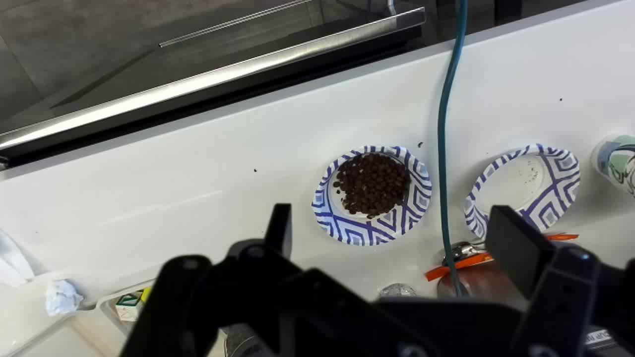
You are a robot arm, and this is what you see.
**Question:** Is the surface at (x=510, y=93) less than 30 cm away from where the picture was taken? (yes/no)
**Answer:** No.

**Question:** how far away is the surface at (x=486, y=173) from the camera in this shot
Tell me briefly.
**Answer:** Roughly 45 cm.

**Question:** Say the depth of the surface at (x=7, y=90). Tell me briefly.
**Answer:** Roughly 121 cm.

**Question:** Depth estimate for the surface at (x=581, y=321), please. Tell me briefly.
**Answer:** About 8 cm from the camera.

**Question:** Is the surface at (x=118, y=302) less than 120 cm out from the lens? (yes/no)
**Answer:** Yes.

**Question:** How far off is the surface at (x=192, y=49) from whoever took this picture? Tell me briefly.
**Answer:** The camera is 116 cm from the surface at (x=192, y=49).

